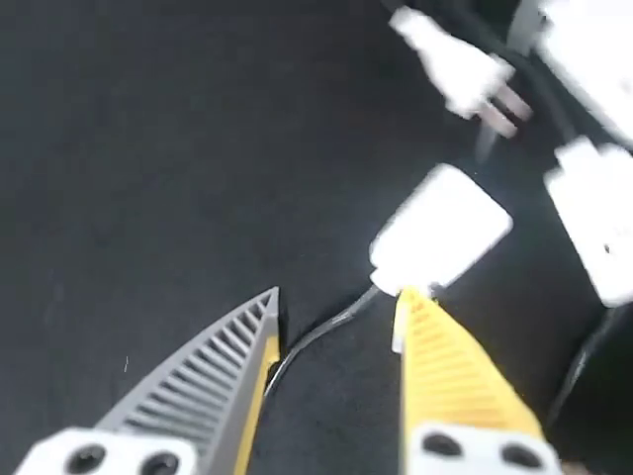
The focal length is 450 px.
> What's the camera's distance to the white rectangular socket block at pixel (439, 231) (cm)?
16.4
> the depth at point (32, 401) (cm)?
20.4
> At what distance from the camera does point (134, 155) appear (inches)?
6.6
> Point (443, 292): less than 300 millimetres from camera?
Yes.
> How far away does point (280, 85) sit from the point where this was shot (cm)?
16.4
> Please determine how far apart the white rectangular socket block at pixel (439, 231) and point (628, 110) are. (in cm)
8.0
